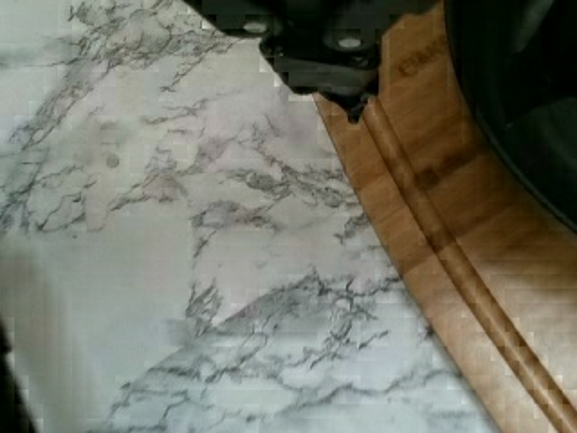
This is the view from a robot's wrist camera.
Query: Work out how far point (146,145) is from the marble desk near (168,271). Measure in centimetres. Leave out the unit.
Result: 5.9
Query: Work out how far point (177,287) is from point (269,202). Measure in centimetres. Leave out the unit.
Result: 5.4
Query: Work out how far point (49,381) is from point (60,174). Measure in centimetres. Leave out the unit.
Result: 9.2
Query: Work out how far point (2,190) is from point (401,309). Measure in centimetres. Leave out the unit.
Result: 19.1
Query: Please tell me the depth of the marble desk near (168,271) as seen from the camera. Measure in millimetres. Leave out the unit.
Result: 247
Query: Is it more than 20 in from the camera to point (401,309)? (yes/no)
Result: no
